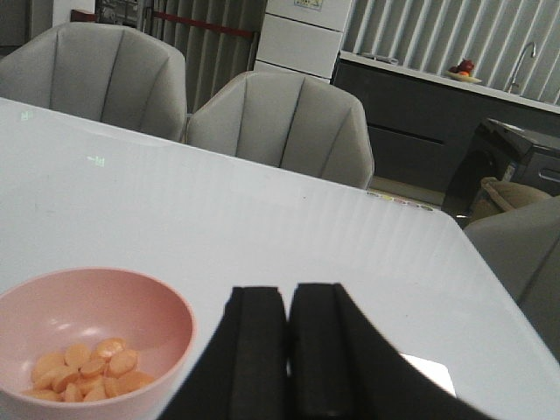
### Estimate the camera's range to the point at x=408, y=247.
about 680 mm

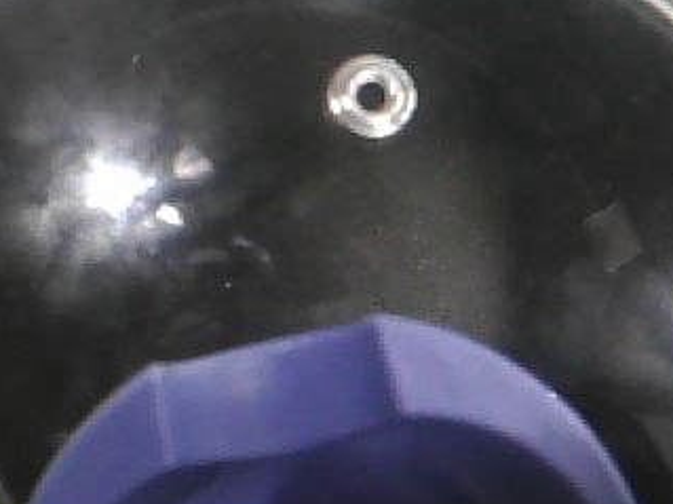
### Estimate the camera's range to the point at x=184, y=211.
about 214 mm

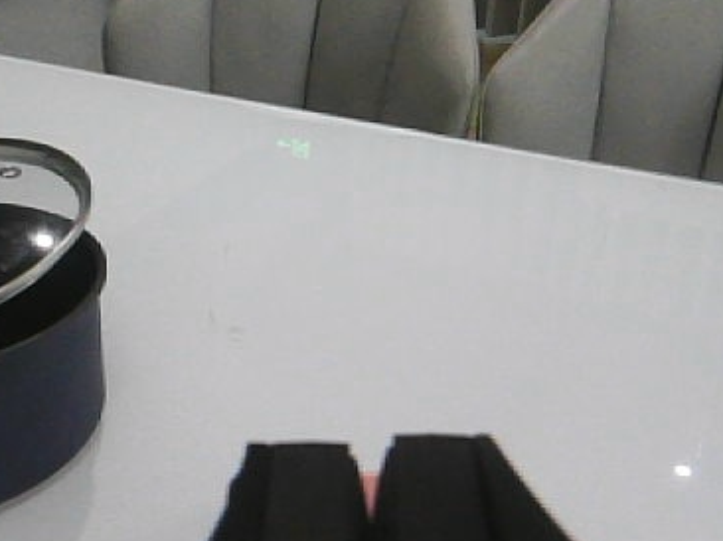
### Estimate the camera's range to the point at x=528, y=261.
about 700 mm

